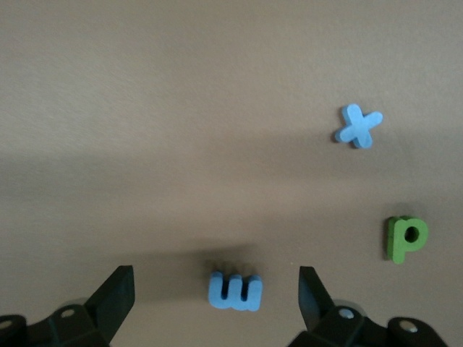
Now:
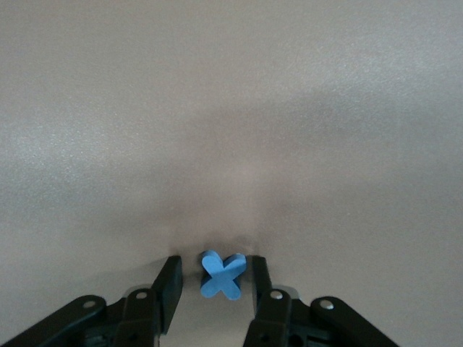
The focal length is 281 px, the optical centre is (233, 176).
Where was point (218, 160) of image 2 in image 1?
[374, 27]
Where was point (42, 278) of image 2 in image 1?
[203, 105]
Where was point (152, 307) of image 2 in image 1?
on the gripper
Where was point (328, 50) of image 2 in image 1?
out of view
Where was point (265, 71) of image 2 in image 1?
out of view
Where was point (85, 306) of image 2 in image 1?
on the gripper
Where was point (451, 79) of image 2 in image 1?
out of view
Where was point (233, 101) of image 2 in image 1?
out of view
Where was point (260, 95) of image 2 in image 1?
out of view
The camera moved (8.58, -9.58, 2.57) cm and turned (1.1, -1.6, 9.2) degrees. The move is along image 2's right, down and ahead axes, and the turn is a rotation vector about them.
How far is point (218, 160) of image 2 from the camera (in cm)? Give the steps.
In image 1: (374, 27)
Lens distortion: small
Without the rotation = (374, 27) rotated by (-1.1, 1.6, -9.2) degrees = (357, 11)
Shift in y = 11 - 160 = -149 px
Pixels from centre = 11 - 176 = -165 px
Depth = (focal length * move down - pixels from centre * move ahead) / shift = (281 * (-9.58) - (-165) * 2.57) / (-149) = (-2691.98 - (-424.05)) / (-149) = -2267.93 / (-149) = 15.2 cm
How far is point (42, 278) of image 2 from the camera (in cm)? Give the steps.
In image 1: (203, 105)
Lens distortion: small
Without the rotation = (203, 105) rotated by (-1.1, 1.6, -9.2) degrees = (201, 116)
Shift in y = 116 - 278 = -162 px
Pixels from centre = 116 - 176 = -60 px
Depth = (focal length * move down - pixels from centre * move ahead) / shift = (281 * (-9.58) - (-60) * 2.57) / (-162) = (-2691.98 - (-154.2)) / (-162) = -2537.78 / (-162) = 15.7 cm
